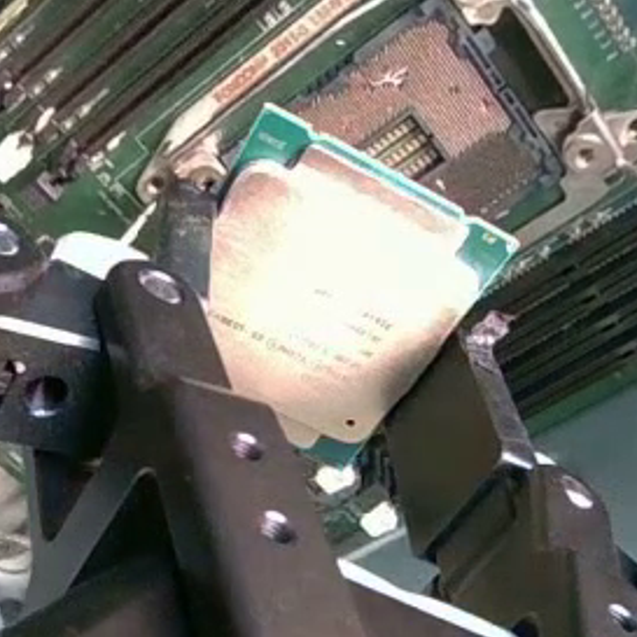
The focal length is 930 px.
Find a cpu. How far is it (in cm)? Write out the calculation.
Location: (348, 304)
Endpoints: (213, 229), (434, 355)
Apparent size = √((434 − 213)² + (355 − 229)²) = 254 px
Actual size ≈ 4.1 cm
Depth = focal length × actual size ÷ apparent size = 930 × 4.1 ÷ 254 = 15.0 cm
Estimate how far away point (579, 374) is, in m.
0.239
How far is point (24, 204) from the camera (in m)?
0.221
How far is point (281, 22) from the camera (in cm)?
19.4
